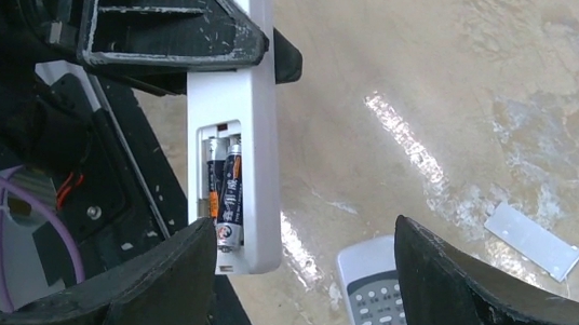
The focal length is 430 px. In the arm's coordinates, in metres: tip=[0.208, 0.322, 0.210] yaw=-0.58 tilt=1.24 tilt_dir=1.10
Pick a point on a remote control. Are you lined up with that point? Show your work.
Remote control: at (367, 262)
Going straight down, the gripper lands at: (383, 279)
Offset right in the picture ~ -0.012 m
Offset up in the picture ~ 0.013 m
Picture right, in the arm's axes = (cos(yaw), sin(yaw)) = (cos(-0.58), sin(-0.58)) = (0.836, -0.548)
Picture up, in the arm's axes = (-sin(yaw), cos(yaw)) = (0.548, 0.836)
Move = offset right * picture right + offset up * picture up = -0.012 * (0.836, -0.548) + 0.013 * (0.548, 0.836) = (-0.003, 0.017) m
Goal = tip + move = (0.208, 0.322) + (-0.003, 0.017) = (0.205, 0.339) m
Length of the move = sqrt((-0.003)**2 + 0.017**2) = 0.017 m
Lined up (within 0.02 m)? 0.017 < 0.02, so yes
